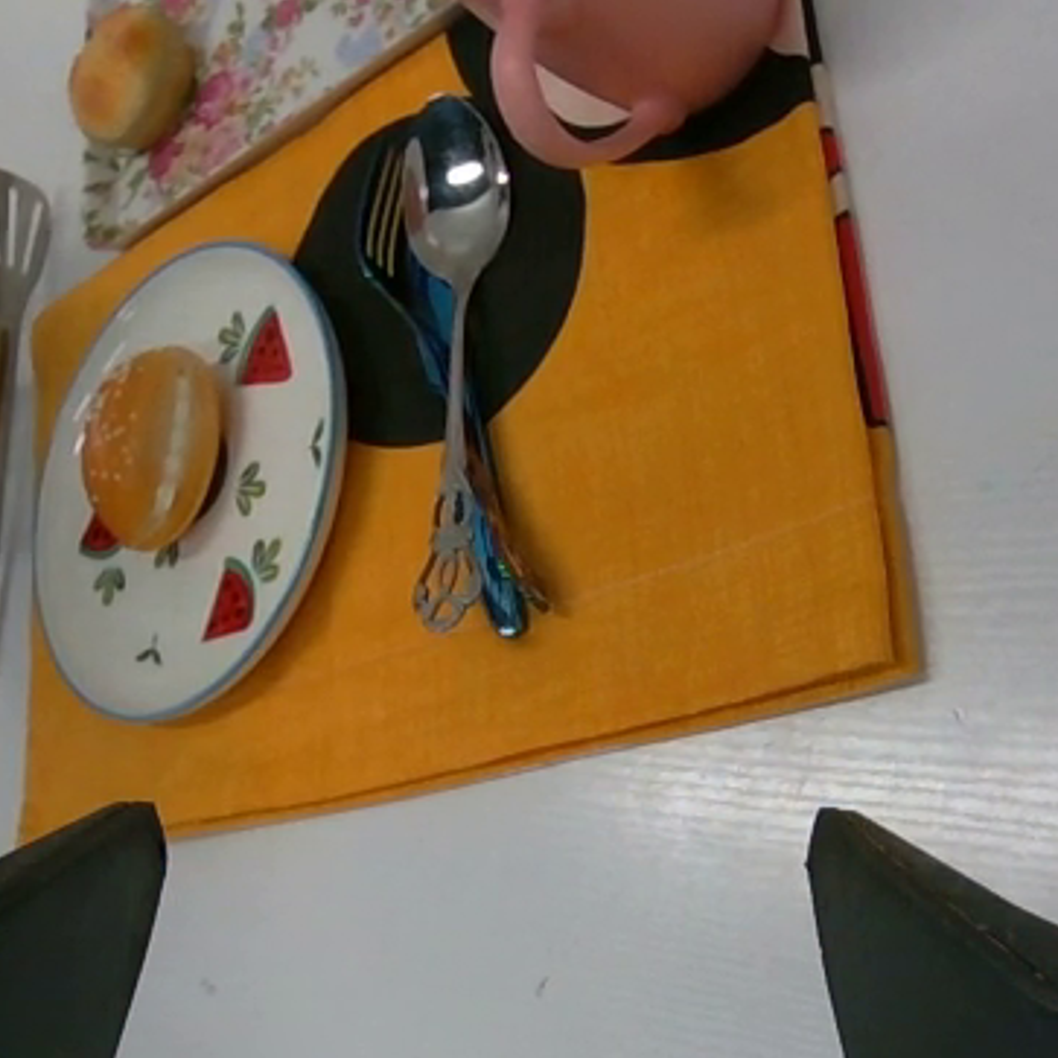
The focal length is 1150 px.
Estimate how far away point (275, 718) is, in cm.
43.5
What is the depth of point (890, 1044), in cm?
11.2
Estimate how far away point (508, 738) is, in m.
0.368
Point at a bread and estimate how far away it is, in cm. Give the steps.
Location: (132, 71)
Edges: (79, 52), (186, 106)
Span in the image = sqrt((186 - 79)**2 + (106 - 52)**2) = 120 px
True span ~ 5.6 cm
Depth = focal length * true span / span in the image = 1150 * 5.6 / 120 = 53.7 cm
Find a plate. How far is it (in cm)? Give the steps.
Location: (158, 631)
Edges: (131, 722), (250, 247)
Span in the image = sqrt((250 - 131)**2 + (722 - 247)**2) = 490 px
True span ~ 20.2 cm
Depth = focal length * true span / span in the image = 1150 * 20.2 / 490 = 47.4 cm
